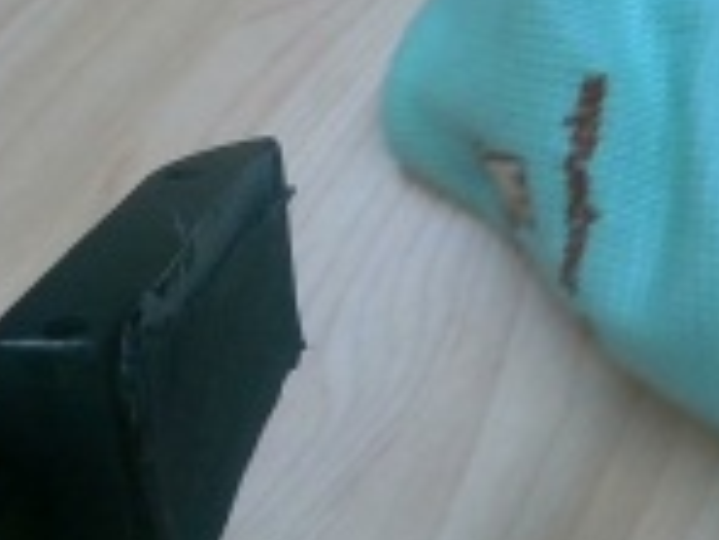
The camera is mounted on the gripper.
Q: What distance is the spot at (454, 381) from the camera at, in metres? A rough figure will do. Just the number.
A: 0.22
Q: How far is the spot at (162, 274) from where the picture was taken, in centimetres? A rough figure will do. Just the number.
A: 8
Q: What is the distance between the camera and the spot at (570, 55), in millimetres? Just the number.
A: 194
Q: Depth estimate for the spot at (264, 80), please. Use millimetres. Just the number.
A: 263
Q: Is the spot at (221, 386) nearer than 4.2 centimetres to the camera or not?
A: Nope.
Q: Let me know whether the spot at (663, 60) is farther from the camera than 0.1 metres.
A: Yep.
